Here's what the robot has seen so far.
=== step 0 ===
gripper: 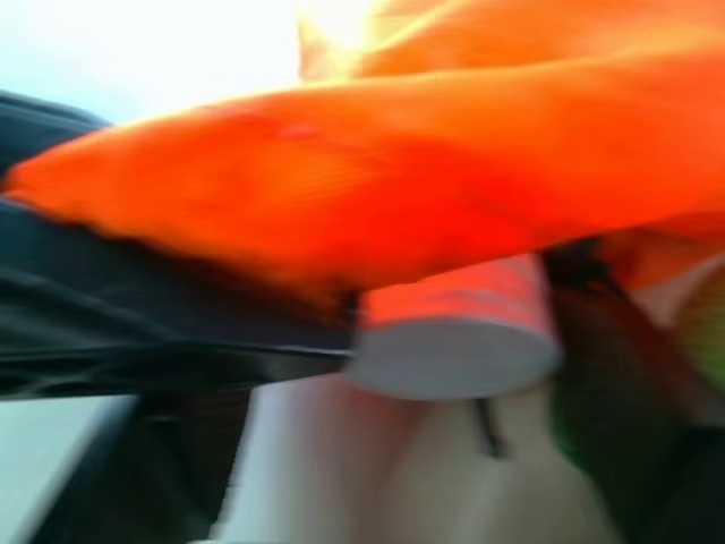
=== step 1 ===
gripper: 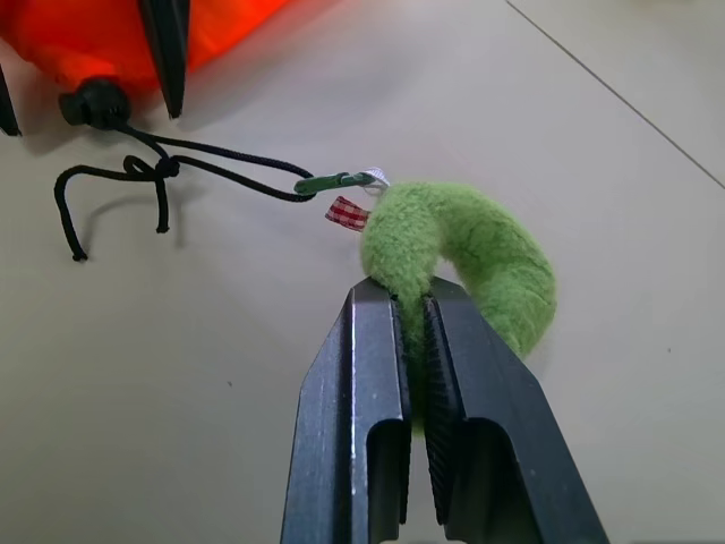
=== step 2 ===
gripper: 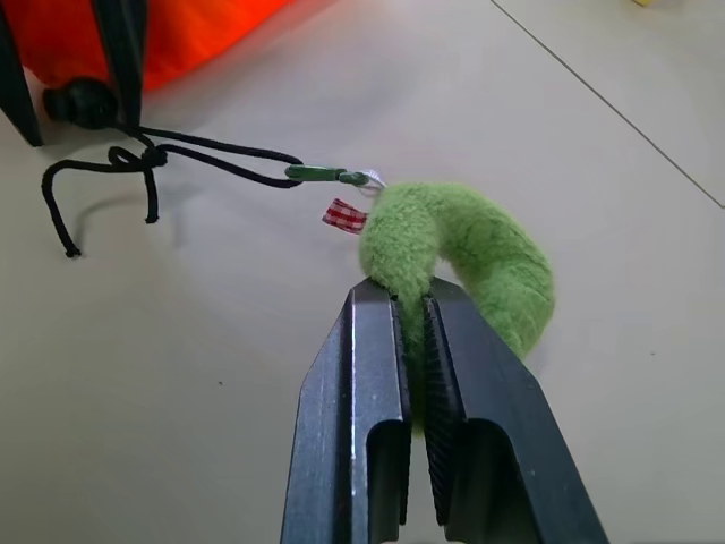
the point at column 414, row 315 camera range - 8 centimeters
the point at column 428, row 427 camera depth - 7 centimeters
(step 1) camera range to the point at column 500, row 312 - 10 centimeters
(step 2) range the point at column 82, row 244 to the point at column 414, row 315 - 12 centimeters
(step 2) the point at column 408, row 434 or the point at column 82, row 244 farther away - The point at column 82, row 244
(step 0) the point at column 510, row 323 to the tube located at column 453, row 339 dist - 1 centimeter
